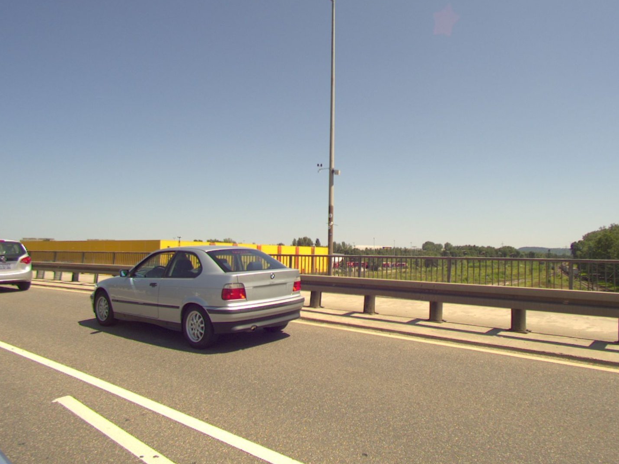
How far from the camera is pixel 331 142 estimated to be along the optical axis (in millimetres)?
12544

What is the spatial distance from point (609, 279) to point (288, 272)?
20.3 ft

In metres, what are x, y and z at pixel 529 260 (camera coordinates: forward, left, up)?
(8.54, -4.46, -0.56)

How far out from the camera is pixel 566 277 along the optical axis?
27.0 feet

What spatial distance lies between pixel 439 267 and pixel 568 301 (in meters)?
4.44

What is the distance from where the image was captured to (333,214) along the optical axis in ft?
40.7

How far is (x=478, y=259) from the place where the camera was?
9.25 metres

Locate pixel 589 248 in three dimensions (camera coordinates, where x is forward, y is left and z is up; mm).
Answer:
(51837, -34652, -1961)

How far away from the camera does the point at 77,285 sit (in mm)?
14600

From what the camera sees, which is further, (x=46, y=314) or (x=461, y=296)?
(x=46, y=314)

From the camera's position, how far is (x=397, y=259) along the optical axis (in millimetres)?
10591

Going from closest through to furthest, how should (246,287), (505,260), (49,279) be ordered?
(246,287), (505,260), (49,279)

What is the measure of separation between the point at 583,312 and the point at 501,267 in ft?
11.9

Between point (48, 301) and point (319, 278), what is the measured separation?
28.6 ft

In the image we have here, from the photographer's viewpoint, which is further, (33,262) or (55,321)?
(33,262)

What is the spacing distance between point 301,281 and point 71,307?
6.91 meters

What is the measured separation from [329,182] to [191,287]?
287 inches

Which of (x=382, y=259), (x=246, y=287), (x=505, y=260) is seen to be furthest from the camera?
(x=382, y=259)

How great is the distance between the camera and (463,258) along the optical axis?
9455 millimetres

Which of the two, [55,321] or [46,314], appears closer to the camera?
[55,321]

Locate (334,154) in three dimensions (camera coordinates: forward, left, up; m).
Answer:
(12.48, -0.74, 2.17)

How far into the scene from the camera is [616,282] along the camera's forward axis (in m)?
7.49

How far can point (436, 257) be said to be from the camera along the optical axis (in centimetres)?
989
